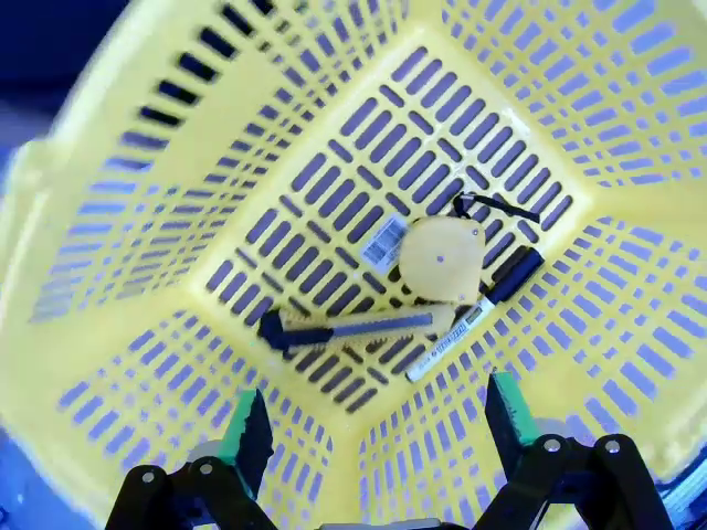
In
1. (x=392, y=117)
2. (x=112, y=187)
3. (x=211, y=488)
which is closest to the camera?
(x=211, y=488)

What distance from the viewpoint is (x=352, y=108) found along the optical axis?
26.5 cm

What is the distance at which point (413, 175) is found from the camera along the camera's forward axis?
0.275m

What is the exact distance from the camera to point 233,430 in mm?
115

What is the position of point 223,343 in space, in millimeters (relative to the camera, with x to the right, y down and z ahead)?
(-99, 59, 296)

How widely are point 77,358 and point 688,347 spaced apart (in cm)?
31.0

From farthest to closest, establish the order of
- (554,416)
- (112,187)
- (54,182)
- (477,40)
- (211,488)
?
(477,40) > (554,416) > (112,187) > (54,182) > (211,488)

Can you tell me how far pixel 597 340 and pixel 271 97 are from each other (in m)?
0.213

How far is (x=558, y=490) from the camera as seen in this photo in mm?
85

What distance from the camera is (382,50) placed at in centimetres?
24.5

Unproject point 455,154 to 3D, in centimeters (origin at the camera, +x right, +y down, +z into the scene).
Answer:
(7.3, -8.1, 26.8)

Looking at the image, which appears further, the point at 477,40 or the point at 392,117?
the point at 392,117

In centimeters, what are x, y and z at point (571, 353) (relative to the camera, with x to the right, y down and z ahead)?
(12.1, 4.7, 19.5)

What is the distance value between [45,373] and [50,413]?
2.2 centimetres

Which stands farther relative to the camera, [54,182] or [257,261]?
[257,261]

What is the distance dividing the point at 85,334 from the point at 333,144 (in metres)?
0.206

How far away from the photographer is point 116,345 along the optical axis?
0.218m

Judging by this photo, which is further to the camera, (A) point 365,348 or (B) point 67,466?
(A) point 365,348

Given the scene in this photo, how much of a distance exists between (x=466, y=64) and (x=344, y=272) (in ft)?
0.574

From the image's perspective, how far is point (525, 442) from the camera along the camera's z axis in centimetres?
9.4

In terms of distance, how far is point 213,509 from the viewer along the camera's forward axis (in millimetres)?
79

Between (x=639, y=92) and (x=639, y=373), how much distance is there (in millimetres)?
133

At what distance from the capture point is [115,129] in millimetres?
118
